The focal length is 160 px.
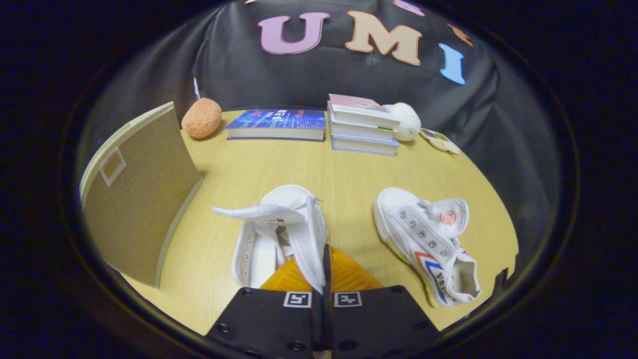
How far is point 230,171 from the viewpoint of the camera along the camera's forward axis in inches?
10.97

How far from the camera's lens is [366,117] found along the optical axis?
32.7 cm

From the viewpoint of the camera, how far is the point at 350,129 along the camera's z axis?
1.130 ft

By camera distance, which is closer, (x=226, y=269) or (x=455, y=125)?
(x=226, y=269)

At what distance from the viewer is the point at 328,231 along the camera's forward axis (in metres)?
0.206

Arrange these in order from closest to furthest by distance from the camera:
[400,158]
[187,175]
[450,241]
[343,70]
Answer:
1. [450,241]
2. [187,175]
3. [400,158]
4. [343,70]

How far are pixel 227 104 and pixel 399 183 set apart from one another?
2.691 feet

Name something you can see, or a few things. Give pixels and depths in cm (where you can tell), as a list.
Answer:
- tan cardboard storage box (137, 192)
- pale wooden worktop (344, 174): 30.6 cm

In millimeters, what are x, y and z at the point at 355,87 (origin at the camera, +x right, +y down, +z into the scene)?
(139, -480, 569)

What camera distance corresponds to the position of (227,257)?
0.157 metres

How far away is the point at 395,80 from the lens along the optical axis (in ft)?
1.690

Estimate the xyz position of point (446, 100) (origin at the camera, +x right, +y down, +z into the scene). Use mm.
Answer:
(622, -491, 527)

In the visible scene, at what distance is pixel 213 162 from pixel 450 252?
1.403 ft

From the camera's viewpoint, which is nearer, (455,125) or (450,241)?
(450,241)

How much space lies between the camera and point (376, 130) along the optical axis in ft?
1.139

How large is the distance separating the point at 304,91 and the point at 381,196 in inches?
24.90

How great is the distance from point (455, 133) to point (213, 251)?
3.625 ft

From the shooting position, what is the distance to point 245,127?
35.0 centimetres
